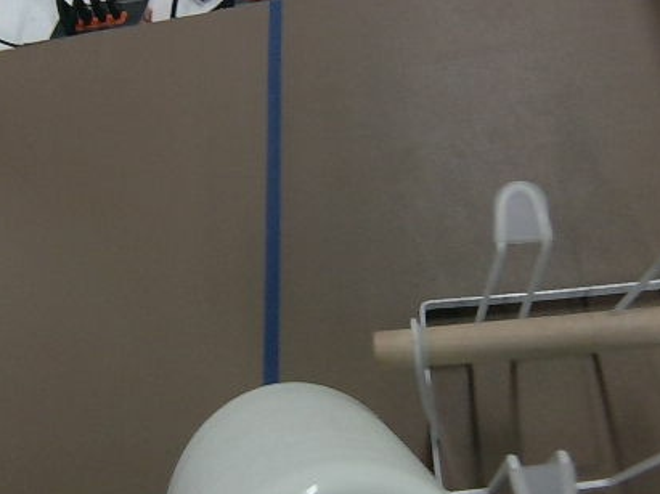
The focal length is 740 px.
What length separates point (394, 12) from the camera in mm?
524

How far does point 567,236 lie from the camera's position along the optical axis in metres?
0.445

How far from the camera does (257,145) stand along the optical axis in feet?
1.663

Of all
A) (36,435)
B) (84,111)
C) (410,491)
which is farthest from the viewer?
(84,111)

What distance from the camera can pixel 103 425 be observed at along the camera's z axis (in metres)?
0.456

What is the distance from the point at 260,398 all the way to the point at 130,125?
38.6 centimetres

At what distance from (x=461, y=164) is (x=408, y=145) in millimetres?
37

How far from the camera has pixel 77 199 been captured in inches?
20.43

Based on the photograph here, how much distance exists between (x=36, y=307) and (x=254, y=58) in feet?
0.767

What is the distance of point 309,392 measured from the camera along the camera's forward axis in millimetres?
195

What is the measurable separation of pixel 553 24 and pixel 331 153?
6.59 inches

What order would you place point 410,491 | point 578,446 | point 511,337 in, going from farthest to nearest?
point 578,446 > point 511,337 > point 410,491

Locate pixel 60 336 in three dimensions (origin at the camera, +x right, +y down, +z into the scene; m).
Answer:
(-0.179, 0.059, 0.483)

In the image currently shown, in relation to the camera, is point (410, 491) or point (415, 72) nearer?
point (410, 491)

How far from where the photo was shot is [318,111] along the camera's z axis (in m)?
0.507

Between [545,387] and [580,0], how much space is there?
0.845 feet

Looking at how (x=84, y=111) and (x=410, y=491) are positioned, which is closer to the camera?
(x=410, y=491)

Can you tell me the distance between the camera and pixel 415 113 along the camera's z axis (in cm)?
49.3

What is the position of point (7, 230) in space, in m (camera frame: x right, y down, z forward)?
(-0.234, -0.012, 0.521)

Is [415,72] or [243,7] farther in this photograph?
[243,7]

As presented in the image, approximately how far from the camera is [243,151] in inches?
19.96

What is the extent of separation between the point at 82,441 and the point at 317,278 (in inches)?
7.00

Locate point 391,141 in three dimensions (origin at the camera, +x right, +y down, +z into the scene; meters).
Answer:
(0.040, -0.069, 0.489)
